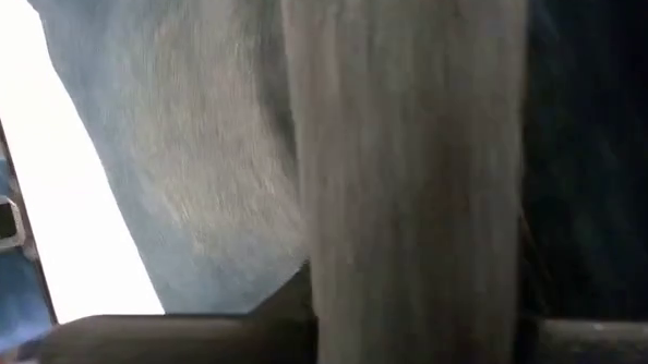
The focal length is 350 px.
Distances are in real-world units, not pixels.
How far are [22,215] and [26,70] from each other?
0.468 ft

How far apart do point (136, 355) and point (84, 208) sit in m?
0.32

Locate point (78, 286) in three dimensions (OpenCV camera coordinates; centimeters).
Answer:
(-22.6, 9.6, 32.4)

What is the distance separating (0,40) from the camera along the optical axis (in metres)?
0.33

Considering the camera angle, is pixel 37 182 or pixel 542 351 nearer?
pixel 542 351

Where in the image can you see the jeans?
[212, 159]

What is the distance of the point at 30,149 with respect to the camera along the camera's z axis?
0.33 meters

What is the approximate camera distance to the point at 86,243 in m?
0.31

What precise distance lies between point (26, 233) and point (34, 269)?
38 millimetres

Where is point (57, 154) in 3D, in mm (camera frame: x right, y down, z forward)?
(-233, -24, 309)

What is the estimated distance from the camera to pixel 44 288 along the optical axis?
0.36 meters

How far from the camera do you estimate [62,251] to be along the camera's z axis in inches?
12.96

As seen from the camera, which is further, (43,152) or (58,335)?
(43,152)

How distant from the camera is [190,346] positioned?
0.110 ft

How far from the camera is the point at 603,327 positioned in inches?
1.33

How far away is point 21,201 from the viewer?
1.158ft

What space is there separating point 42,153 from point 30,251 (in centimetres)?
10.9
